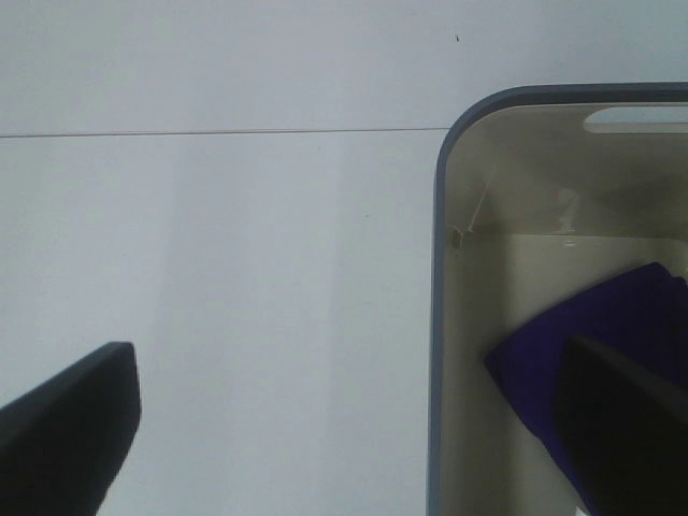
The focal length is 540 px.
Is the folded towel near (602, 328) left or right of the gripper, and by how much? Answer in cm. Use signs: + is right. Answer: 21.2
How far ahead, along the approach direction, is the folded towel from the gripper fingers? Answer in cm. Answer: 27.4
